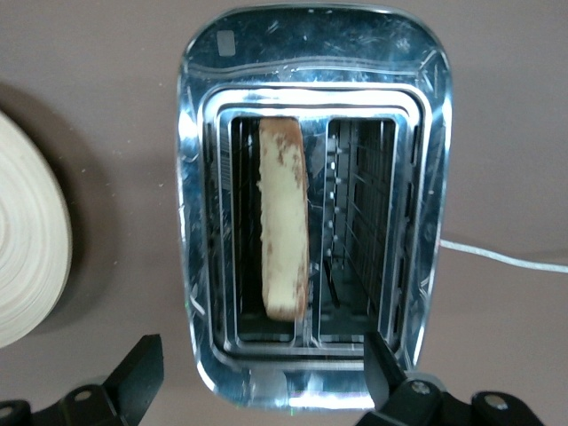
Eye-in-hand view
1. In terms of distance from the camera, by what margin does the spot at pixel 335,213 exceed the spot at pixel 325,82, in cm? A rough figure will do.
14 centimeters
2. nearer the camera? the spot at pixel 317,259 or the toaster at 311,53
the toaster at 311,53
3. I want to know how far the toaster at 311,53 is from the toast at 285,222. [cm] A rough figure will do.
9 centimeters
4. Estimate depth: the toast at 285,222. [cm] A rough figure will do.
16 centimeters
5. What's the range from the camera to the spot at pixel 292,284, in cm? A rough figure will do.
17 centimeters
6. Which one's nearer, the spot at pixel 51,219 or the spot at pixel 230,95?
the spot at pixel 230,95
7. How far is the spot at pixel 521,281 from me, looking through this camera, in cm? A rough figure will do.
40 centimeters
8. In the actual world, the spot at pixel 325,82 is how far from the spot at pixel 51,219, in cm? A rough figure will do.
33 centimeters
